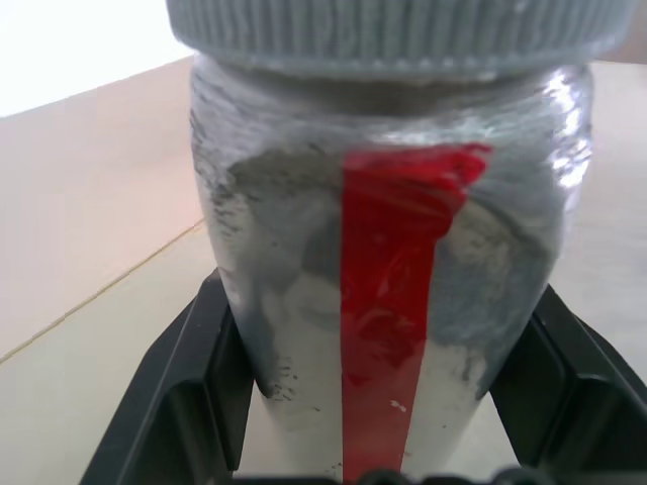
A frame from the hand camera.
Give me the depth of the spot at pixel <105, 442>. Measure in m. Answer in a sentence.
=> Its depth is about 0.054 metres.
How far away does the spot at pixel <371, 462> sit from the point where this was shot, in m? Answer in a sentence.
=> Its depth is about 0.076 metres.
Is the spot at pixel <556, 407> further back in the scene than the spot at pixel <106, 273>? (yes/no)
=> No
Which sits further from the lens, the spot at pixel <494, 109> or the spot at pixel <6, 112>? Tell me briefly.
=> The spot at pixel <6, 112>.
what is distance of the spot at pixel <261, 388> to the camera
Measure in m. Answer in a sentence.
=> I'd estimate 0.075 metres.
